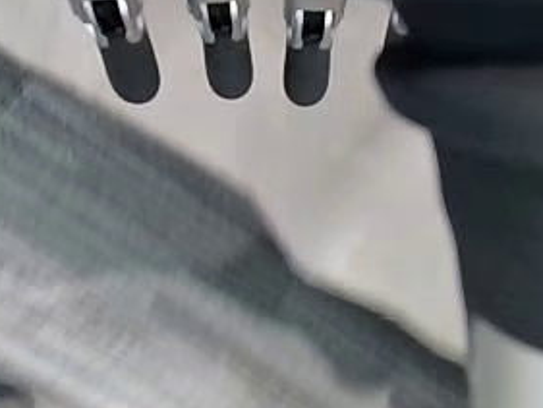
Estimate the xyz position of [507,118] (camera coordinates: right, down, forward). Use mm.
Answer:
(24, -9, 59)

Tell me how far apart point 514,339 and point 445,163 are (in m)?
0.024

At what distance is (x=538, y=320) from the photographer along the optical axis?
2.82 inches

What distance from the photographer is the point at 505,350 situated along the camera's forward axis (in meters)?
0.078

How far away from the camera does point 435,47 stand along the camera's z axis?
62 millimetres

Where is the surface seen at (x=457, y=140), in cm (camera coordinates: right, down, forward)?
(2.1, -0.7, 6.5)

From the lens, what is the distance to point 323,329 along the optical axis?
601 mm

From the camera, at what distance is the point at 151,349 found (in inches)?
21.25

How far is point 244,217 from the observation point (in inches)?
22.47

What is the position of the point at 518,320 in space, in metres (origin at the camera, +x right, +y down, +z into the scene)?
(0.030, 0.014, 0.074)

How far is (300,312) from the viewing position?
59.3 cm

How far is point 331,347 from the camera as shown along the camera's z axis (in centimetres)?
60.3

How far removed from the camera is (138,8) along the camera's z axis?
5.56 inches
